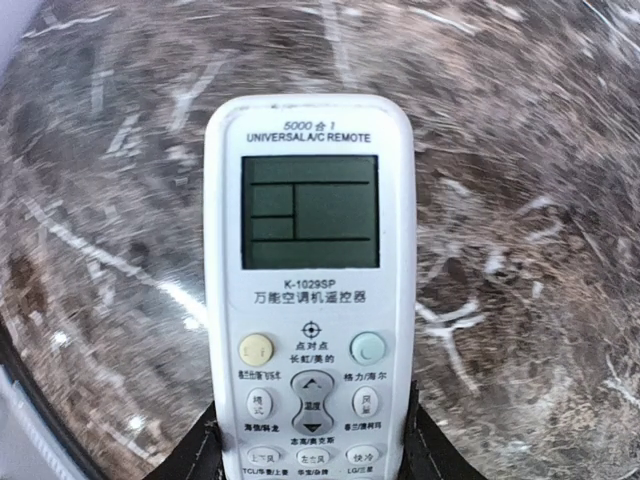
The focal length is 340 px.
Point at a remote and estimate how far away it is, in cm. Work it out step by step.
Pixel: (310, 174)
Edge pixels: (206, 286), (414, 286)
Size in pixels = 414 − 206 = 208 px
Physical size ≈ 4.9 cm
Depth = focal length × physical size / size in pixels = 340 × 4.9 / 208 = 8.0 cm
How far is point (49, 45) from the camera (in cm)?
31.9
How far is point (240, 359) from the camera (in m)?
0.077
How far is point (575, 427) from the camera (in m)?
0.148
